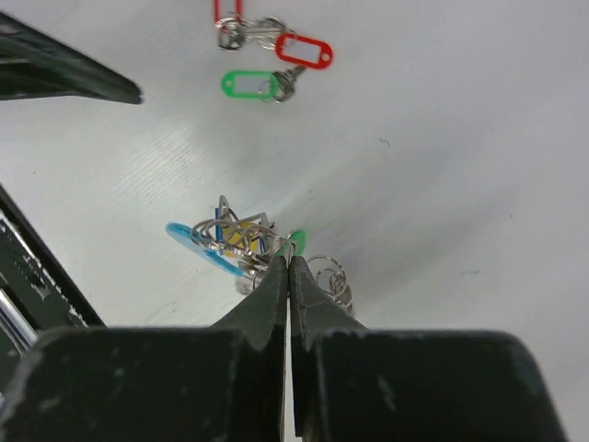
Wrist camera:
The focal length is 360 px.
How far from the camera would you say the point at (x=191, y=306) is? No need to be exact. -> The photo places the point at (x=191, y=306) at a depth of 13 inches.
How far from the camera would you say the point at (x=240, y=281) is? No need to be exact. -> The photo places the point at (x=240, y=281) at a depth of 13 inches.
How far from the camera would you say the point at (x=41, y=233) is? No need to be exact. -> The photo places the point at (x=41, y=233) at a depth of 13 inches.
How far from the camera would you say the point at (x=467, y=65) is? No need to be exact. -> The photo places the point at (x=467, y=65) at a depth of 11 inches.
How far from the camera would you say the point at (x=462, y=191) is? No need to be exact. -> The photo places the point at (x=462, y=191) at a depth of 12 inches.
